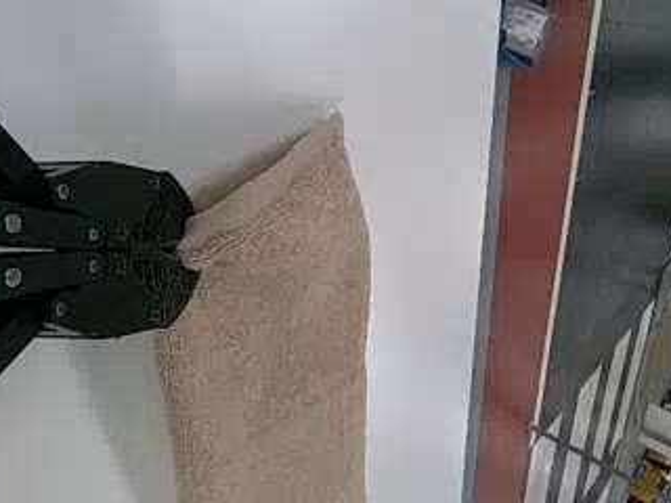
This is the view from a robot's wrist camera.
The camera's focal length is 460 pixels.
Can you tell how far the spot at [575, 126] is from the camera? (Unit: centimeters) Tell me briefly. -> The spot at [575, 126] appears at a camera distance of 260.8 cm.
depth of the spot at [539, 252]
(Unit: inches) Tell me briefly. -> Along the camera's viewing axis, the spot at [539, 252] is 105.9 in out.
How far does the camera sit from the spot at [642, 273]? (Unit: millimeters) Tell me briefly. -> The distance from the camera to the spot at [642, 273] is 4883 mm.
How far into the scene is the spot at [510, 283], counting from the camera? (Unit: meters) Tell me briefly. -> The range from the camera to the spot at [510, 283] is 2.500 m.
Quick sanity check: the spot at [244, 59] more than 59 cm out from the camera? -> no
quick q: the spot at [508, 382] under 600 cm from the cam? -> yes
